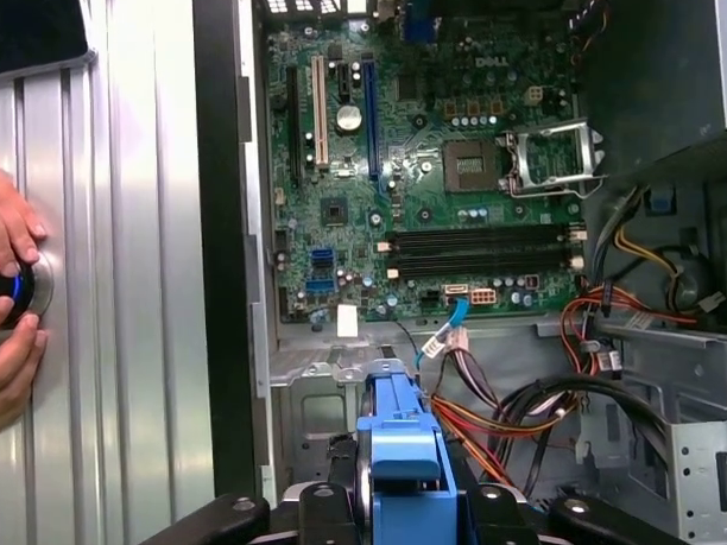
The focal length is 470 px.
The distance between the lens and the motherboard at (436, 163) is 37.6 cm.
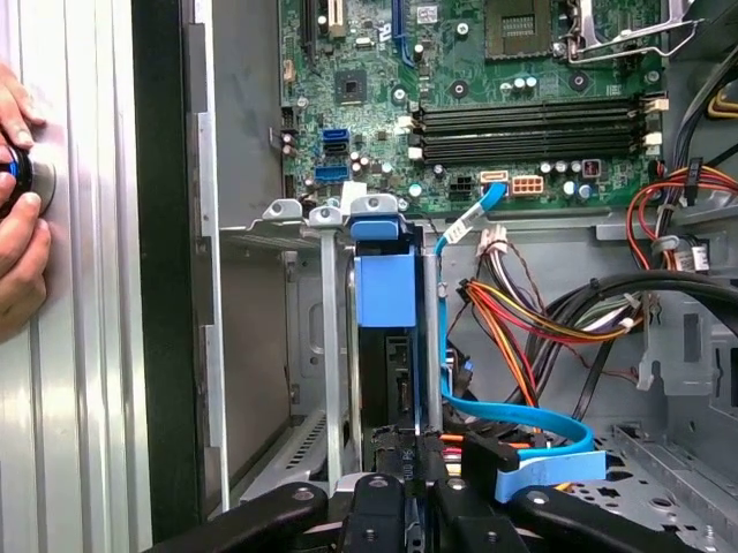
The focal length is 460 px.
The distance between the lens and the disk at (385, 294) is 16.6 cm.
